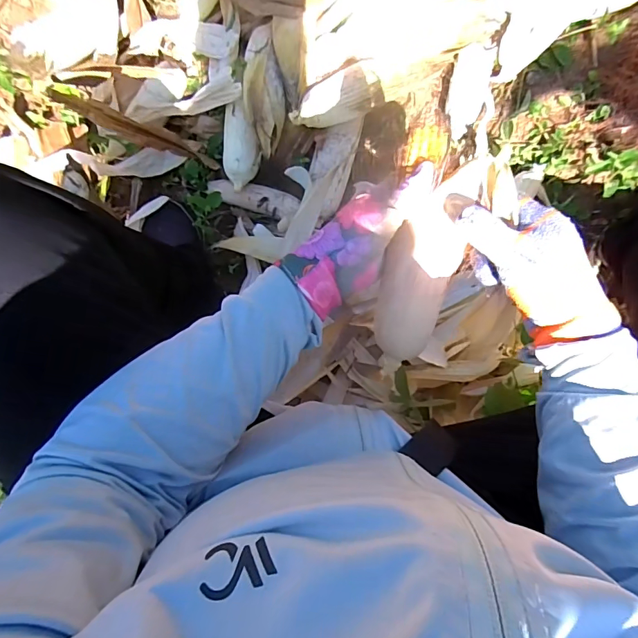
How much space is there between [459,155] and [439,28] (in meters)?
0.179

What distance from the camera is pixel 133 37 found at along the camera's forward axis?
67.6 centimetres

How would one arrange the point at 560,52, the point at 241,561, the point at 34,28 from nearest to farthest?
the point at 241,561 → the point at 560,52 → the point at 34,28

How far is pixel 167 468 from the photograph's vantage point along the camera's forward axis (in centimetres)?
28.8

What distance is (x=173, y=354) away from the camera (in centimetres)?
31.1

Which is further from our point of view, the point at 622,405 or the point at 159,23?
the point at 159,23

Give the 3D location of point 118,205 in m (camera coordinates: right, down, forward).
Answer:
(-0.337, -0.190, 0.714)

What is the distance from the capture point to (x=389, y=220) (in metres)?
0.330

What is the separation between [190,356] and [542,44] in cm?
67.8

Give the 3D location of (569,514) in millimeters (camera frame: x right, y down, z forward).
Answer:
(171, 133, 290)

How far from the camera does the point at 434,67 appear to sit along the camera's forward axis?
2.095 feet

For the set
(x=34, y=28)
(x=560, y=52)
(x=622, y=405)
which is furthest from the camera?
(x=34, y=28)

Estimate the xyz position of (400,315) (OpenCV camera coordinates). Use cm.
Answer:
(7.4, -0.3, 38.3)

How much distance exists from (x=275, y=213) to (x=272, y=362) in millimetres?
440

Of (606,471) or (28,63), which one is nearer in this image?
(606,471)

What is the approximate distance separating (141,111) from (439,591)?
75.1cm

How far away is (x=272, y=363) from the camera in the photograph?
0.326m

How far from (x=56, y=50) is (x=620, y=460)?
889 millimetres

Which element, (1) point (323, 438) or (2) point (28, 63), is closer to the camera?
(1) point (323, 438)

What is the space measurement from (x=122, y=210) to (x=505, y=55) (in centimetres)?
64.3

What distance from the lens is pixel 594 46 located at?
2.042 feet

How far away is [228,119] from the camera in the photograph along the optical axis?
677mm

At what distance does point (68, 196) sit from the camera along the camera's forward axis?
32.6cm
